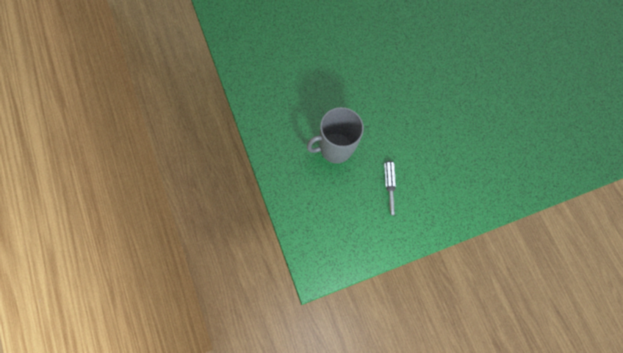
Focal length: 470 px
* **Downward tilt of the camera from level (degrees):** 72
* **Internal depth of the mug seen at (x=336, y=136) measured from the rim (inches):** 4.4
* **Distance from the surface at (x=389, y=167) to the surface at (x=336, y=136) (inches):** 5.3
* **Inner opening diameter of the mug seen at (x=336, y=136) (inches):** 3.2
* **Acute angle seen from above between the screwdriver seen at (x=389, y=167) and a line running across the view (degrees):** 89
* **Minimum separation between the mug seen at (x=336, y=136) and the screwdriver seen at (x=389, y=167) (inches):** 2.9
